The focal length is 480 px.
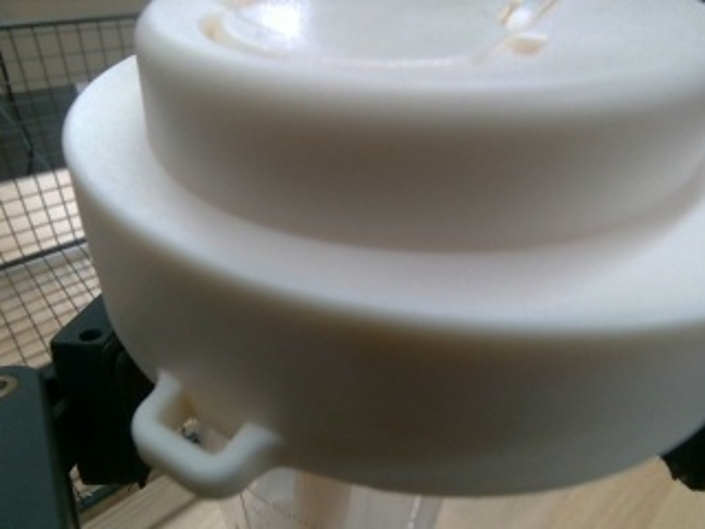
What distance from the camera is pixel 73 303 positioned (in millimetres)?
322

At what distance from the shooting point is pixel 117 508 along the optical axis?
0.23 m

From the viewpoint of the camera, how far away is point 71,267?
34.8 cm

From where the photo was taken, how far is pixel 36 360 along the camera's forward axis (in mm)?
283

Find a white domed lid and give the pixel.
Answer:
(421,254)

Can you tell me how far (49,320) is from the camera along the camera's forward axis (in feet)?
1.01

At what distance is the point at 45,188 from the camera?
0.42 m

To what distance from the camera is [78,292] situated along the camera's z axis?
0.33 meters

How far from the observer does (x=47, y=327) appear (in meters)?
0.30
